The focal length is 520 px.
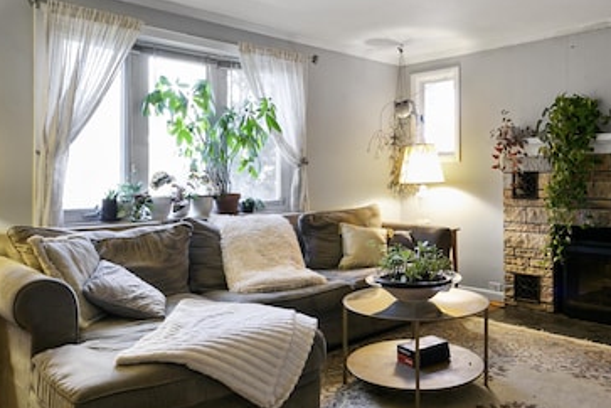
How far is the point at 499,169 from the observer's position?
4.57m

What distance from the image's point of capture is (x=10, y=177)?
3373mm

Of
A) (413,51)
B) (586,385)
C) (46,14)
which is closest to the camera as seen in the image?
(586,385)

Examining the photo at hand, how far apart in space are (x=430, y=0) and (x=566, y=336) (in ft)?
8.48

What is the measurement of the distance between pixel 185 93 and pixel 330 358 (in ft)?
7.20

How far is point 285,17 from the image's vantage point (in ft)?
13.5

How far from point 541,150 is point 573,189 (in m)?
0.41

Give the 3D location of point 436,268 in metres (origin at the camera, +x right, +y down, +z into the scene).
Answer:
(0.70, 0.34, 2.70)

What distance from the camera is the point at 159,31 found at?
3.87m

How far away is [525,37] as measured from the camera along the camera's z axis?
434cm

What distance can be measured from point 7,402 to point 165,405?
1.02m

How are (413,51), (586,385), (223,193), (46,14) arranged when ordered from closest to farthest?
(586,385) → (46,14) → (223,193) → (413,51)

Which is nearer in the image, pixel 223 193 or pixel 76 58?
pixel 76 58

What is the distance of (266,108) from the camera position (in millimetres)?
4231

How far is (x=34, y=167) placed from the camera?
11.2ft

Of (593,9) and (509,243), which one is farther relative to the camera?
(509,243)

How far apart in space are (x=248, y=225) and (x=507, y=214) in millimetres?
2321

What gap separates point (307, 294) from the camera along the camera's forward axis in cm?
325

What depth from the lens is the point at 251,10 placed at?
3.99 metres

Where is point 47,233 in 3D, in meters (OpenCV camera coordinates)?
(-1.34, 0.15, 3.02)

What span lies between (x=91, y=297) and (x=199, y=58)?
2.16m

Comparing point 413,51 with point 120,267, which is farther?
point 413,51

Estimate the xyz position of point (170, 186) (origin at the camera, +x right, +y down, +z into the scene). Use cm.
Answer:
(-95, -14, 399)
